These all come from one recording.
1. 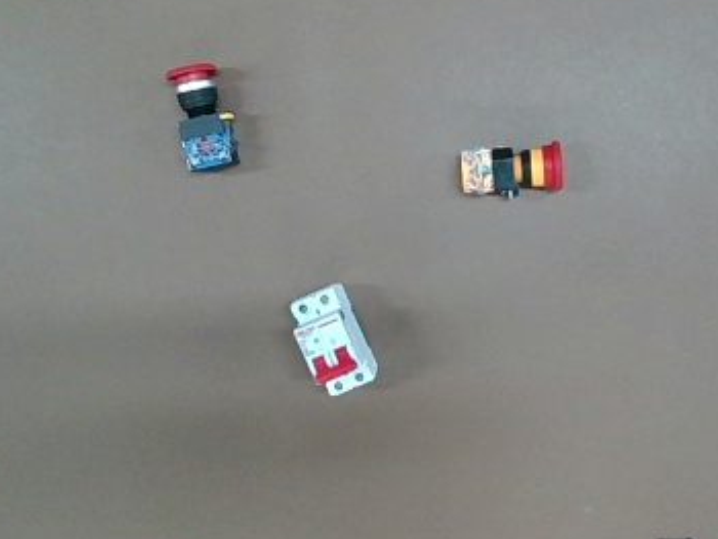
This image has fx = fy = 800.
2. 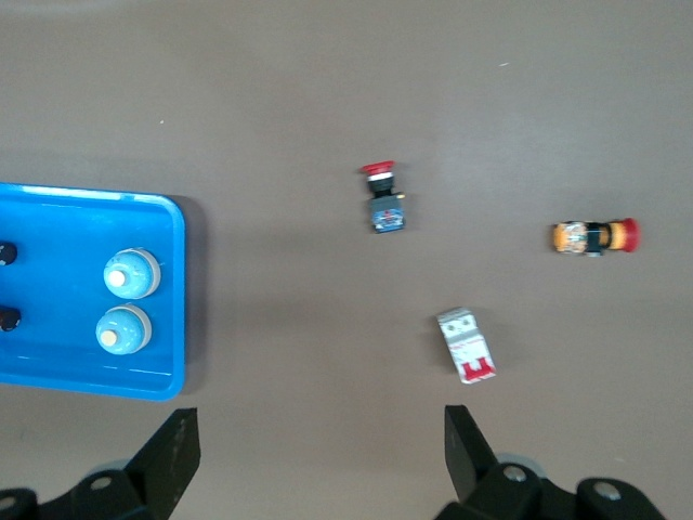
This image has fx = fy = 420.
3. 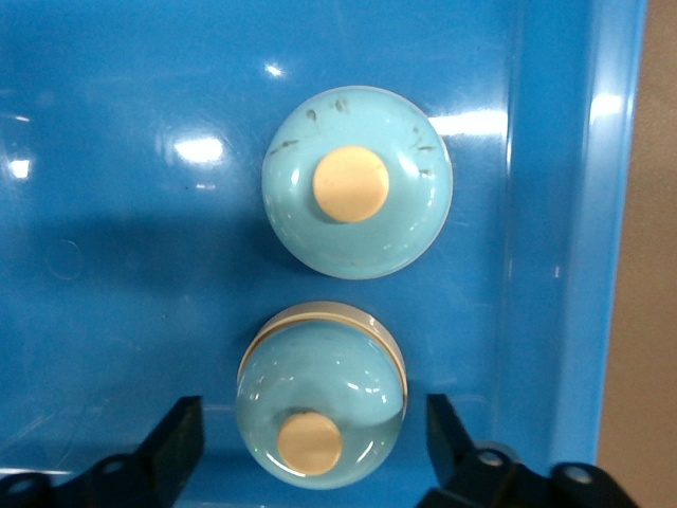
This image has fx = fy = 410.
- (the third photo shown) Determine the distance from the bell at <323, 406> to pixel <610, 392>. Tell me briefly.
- The straight-line distance between the bell at <323, 406> and pixel <610, 392> is 116mm.
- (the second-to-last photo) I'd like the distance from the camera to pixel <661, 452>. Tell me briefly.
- Relative to the camera, pixel <661, 452> sits at a depth of 507mm.
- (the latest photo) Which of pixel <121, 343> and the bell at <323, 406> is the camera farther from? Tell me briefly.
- Of pixel <121, 343> and the bell at <323, 406>, the one farther from the camera is pixel <121, 343>.
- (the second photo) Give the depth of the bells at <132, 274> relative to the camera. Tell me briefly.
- Looking through the camera, the bells at <132, 274> is about 502mm away.
